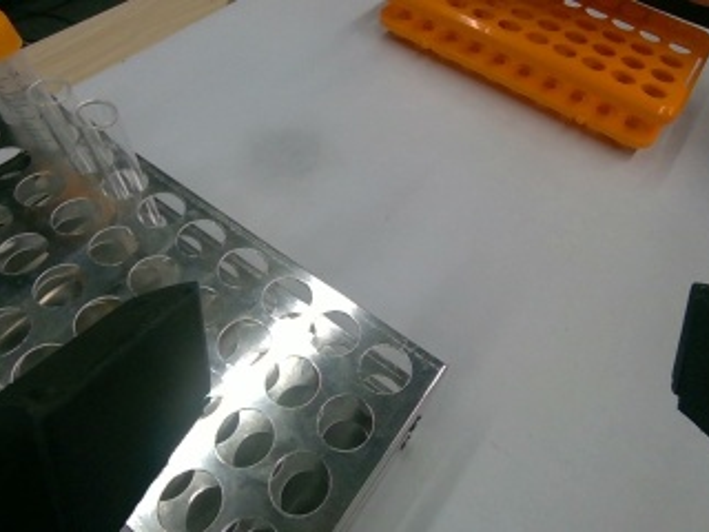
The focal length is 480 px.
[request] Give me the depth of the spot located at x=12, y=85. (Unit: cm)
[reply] 20.2
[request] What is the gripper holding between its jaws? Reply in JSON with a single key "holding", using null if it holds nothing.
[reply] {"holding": null}
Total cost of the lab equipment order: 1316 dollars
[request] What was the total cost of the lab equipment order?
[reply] The lab equipment order cost 1316 dollars in total.
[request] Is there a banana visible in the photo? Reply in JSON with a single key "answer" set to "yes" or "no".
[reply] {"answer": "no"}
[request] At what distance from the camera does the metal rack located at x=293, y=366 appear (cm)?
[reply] 17.5
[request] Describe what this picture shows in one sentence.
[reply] An open black gripper hovers above a white surface with a shiny metal rack full of round holes, a few clear tubes at the left, and an orange rack in the background.
